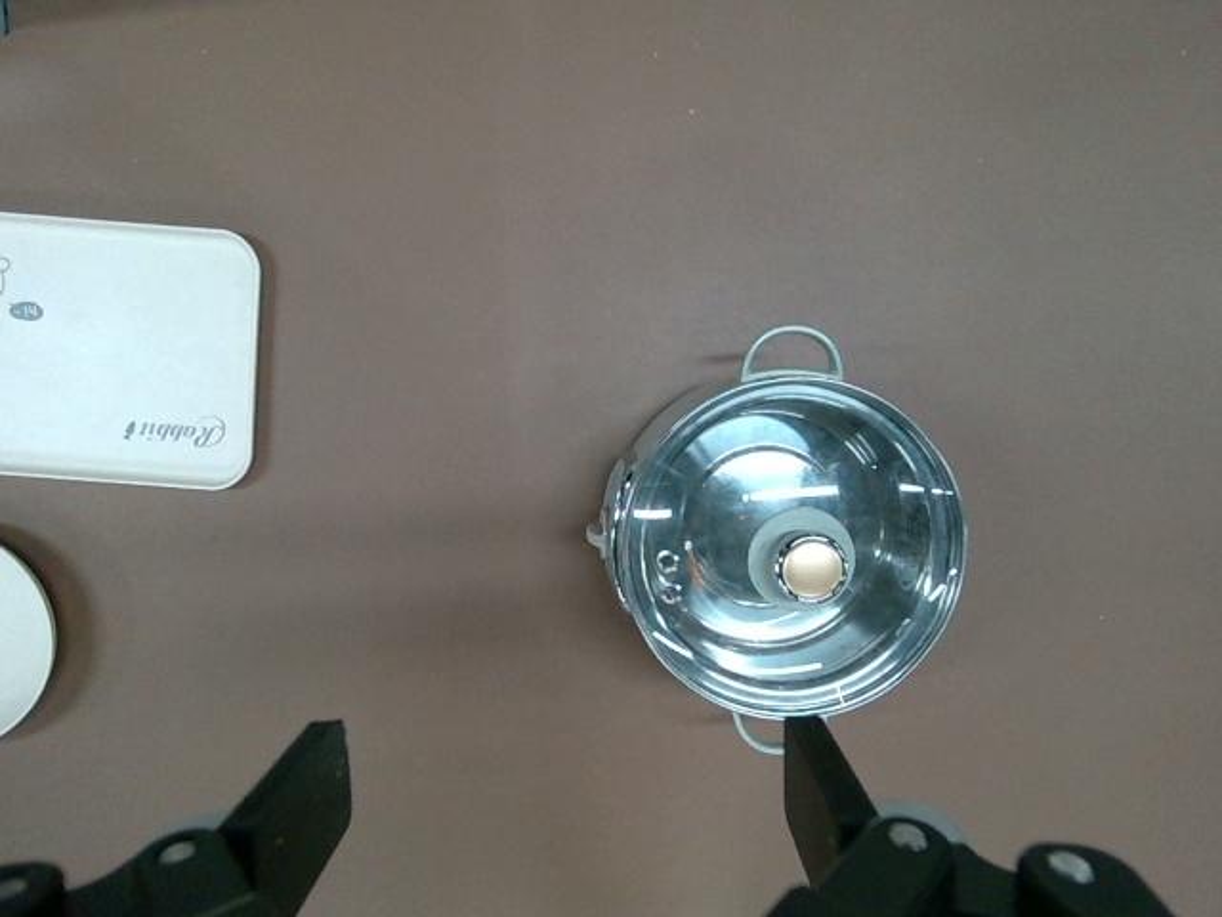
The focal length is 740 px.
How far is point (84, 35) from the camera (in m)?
0.609
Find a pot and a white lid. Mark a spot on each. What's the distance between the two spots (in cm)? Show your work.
Pot: at (778, 533), depth ≈ 46.8 cm
White lid: at (27, 625), depth ≈ 62.6 cm
Offset across the image ≈ 61.3 cm
Depth offset = 62.6 - 46.8 = 15.8 cm
Straight-line distance = √(offset across the image² + depth offset²) = √(61.3² + 15.8²) = 63.3 cm
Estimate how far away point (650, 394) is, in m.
0.631
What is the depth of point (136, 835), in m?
0.661
